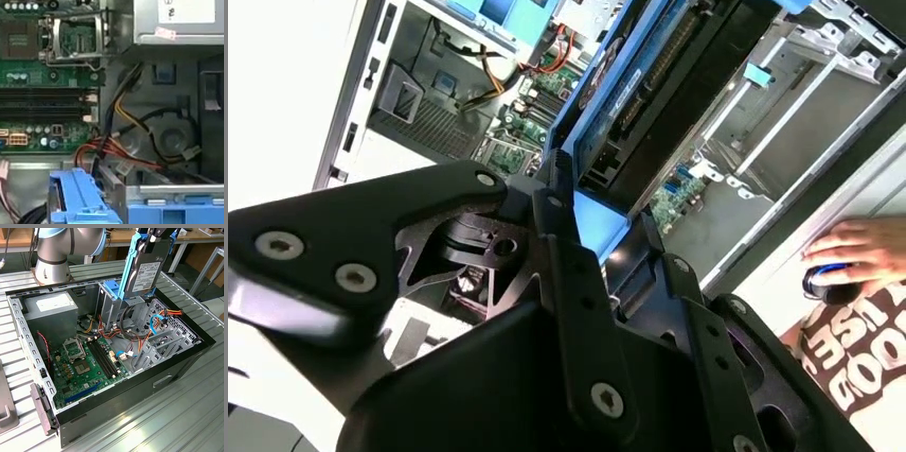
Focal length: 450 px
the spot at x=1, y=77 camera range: 18.2 inches
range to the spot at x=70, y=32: 18.5 inches
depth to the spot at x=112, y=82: 19.2 inches
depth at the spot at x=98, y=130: 18.5 inches
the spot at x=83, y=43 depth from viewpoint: 18.5 inches
